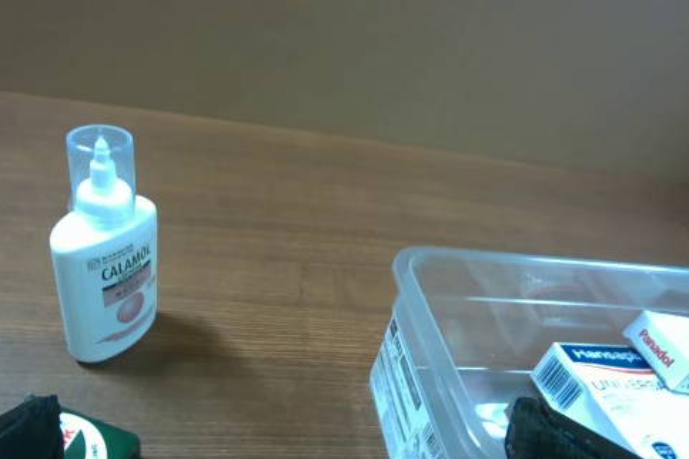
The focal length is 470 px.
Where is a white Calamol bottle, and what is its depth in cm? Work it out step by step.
Position in the image: (104, 235)
Endpoints: (52, 251), (156, 247)
Apparent size = sqrt((156 - 52)**2 + (251 - 247)**2) = 104 px
Physical size ~ 5.5 cm
Distance = focal length * physical size / apparent size = 470 * 5.5 / 104 = 24.9 cm
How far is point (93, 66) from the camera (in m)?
0.54
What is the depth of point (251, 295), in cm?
34.8
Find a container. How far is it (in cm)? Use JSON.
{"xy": [488, 305], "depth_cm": 28.7}
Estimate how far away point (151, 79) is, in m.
0.55
